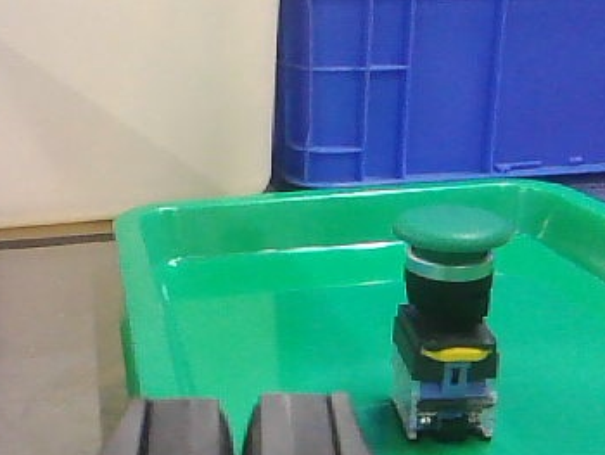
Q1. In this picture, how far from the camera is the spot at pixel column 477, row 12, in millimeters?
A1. ~576 millimeters

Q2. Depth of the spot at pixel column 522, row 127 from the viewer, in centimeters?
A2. ~61 centimeters

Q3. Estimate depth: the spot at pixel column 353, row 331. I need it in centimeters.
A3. ~38 centimeters

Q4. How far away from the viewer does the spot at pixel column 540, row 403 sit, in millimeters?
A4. ~325 millimeters

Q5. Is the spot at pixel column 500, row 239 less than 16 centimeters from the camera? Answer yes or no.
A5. no

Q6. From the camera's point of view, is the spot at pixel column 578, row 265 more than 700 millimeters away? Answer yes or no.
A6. no

